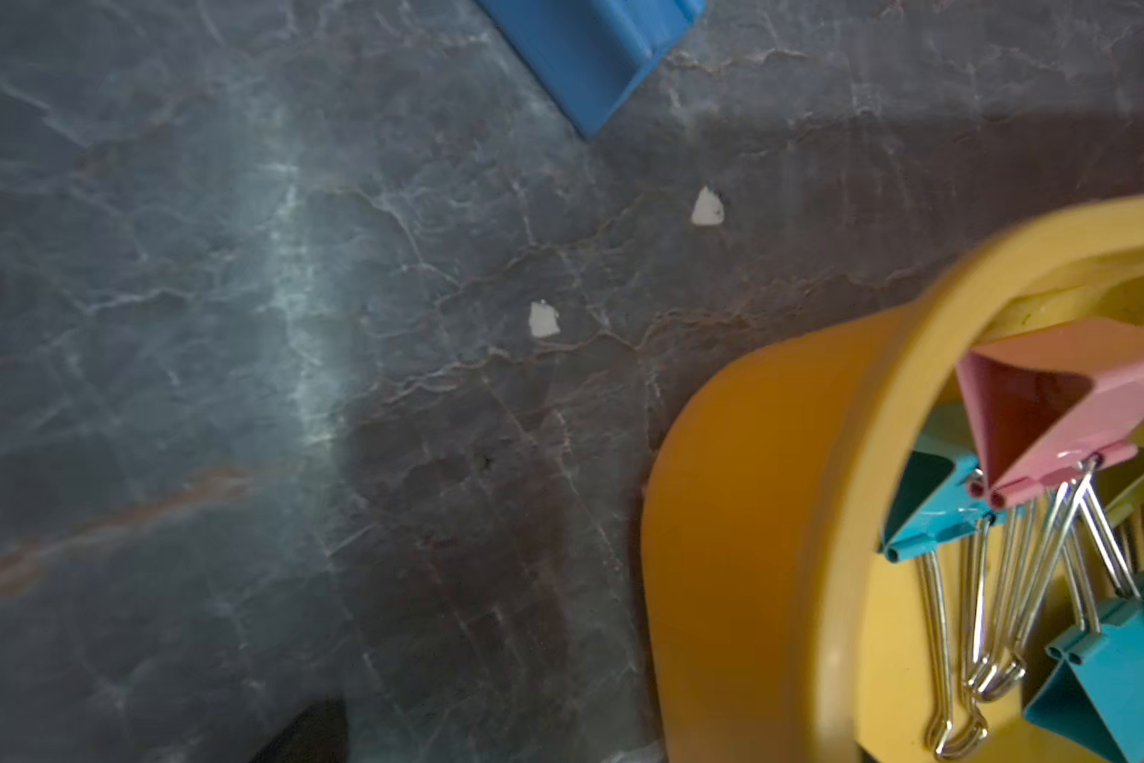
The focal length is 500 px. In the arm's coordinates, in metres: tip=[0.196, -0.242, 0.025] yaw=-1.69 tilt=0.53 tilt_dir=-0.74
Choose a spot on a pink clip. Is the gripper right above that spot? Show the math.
Pink clip: at (1131, 364)
Going straight down, the gripper lands at: (535, 684)
Offset right in the image ≈ 0.102 m
Offset up in the image ≈ 0.065 m
Image right, in the arm's axes = (cos(yaw), sin(yaw)) = (cos(-1.69), sin(-1.69)) = (-0.119, -0.993)
Image up, in the arm's axes = (-sin(yaw), cos(yaw)) = (0.993, -0.119)
Move = offset right × image right + offset up × image up = 0.102 × (-0.119, -0.993) + 0.065 × (0.993, -0.119) = (0.052, -0.109) m
Goal = tip + move = (0.196, -0.242) + (0.052, -0.109) = (0.248, -0.351) m
Distance to move = √(0.052² + (-0.109)²) = 0.121 m
Lined up (within 0.02 m)? 0.121 ≥ 0.02, so no
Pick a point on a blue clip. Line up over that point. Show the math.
Blue clip: at (590, 45)
Going straight down, the gripper lands at: (535, 684)
Offset right in the image ≈ 0.006 m
Offset up in the image ≈ 0.118 m
Image right, in the arm's axes = (cos(yaw), sin(yaw)) = (cos(-1.69), sin(-1.69)) = (-0.119, -0.993)
Image up, in the arm's axes = (-sin(yaw), cos(yaw)) = (0.993, -0.119)
Move = offset right × image right + offset up × image up = 0.006 × (-0.119, -0.993) + 0.118 × (0.993, -0.119) = (0.116, -0.020) m
Goal = tip + move = (0.196, -0.242) + (0.116, -0.020) = (0.312, -0.262) m
Distance to move = √(0.116² + (-0.020)²) = 0.118 m
Already lined up (within 0.02 m)? 0.118 ≥ 0.02, so no
